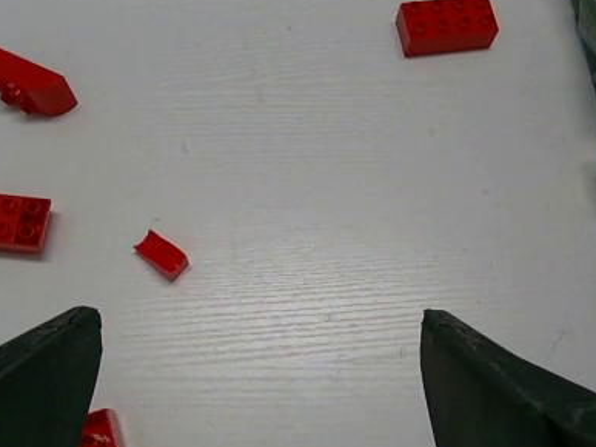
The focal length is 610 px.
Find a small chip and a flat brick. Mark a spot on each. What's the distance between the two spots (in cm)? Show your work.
Small chip: pixel (162, 253), depth ~ 36.6 cm
Flat brick: pixel (447, 25), depth ~ 41.2 cm
Difference across the image ~ 24.2 cm
Depth difference = 41.2 - 36.6 = 4.6 cm
Total distance = sqrt(difference across the image**2 + depth difference**2) = sqrt(24.2**2 + 4.6**2) = 24.6 cm
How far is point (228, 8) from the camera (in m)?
0.437
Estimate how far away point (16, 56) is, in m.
0.383
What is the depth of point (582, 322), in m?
0.370
